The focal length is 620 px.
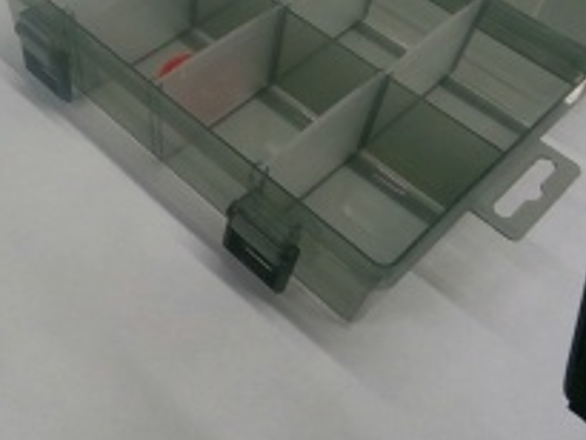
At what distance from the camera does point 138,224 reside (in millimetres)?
221

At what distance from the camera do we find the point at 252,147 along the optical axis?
247mm

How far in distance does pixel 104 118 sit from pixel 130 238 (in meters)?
0.058

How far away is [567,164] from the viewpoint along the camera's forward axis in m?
0.218

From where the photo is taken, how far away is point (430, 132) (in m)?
0.226

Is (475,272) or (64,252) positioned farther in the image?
(475,272)

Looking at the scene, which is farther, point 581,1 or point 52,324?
point 581,1

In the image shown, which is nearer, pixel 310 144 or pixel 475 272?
pixel 310 144

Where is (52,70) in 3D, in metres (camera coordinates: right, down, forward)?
(-0.093, -0.058, 0.232)

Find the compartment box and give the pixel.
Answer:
[341, 90]

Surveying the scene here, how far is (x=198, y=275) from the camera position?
0.700ft

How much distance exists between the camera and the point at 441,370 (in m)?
0.208

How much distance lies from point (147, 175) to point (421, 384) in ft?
0.401

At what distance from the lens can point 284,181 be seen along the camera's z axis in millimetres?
209

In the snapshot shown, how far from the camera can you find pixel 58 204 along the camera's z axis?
22.0 centimetres

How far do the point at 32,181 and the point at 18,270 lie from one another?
0.125 ft

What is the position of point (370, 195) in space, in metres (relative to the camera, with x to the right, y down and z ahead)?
(0.028, -0.009, 0.241)

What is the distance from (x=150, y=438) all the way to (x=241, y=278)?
2.46 inches
